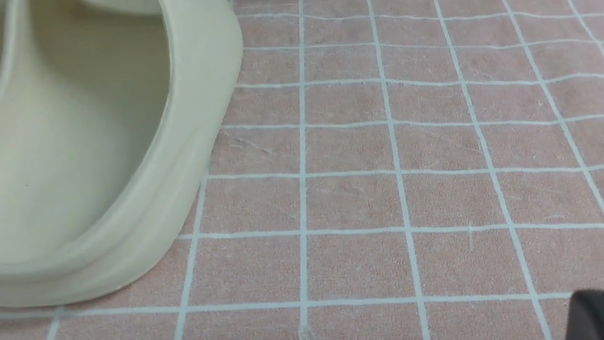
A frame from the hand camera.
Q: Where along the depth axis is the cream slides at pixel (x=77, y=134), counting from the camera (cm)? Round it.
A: 33 cm
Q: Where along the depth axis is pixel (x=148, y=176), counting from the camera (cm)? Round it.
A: 28 cm
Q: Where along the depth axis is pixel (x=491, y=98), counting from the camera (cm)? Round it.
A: 37 cm
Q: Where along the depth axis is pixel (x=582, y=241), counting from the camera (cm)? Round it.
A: 29 cm
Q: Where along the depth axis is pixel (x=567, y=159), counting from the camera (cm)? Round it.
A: 33 cm
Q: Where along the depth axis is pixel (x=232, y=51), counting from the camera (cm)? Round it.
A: 38 cm
